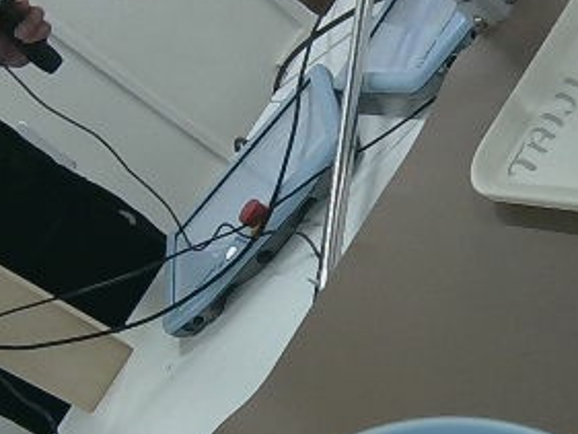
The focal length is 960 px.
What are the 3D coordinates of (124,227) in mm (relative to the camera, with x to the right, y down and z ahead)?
(-254, 17, 1527)

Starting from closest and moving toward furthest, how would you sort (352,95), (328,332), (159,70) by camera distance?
(328,332), (352,95), (159,70)

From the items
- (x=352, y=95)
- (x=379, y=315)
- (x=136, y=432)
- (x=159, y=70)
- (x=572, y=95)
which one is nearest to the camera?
(x=572, y=95)

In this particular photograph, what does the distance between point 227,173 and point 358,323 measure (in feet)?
2.006

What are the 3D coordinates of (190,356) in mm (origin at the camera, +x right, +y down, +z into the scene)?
(-101, 144, 991)

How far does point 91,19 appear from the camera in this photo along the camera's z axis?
89.59 inches

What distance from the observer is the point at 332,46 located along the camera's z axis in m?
1.140

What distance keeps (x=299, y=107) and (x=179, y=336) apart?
273 millimetres

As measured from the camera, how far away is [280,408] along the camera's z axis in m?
0.552

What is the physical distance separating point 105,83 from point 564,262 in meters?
1.990

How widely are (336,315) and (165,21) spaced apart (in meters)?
1.876

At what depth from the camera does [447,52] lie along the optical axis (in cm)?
84.0

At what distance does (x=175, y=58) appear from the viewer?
236.0cm

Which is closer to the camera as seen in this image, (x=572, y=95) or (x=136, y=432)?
(x=572, y=95)

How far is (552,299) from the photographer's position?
1.347 feet

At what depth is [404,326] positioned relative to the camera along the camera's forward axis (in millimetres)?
496

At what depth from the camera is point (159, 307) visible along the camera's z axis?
115.1 centimetres

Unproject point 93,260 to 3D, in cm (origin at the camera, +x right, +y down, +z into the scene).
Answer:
(-28.9, 6.6, 146.7)

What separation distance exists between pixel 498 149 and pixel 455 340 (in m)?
0.114

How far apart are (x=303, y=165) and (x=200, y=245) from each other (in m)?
0.173

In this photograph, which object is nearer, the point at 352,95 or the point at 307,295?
the point at 307,295

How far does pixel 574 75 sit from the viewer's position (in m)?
0.497

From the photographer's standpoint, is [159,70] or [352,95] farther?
[159,70]
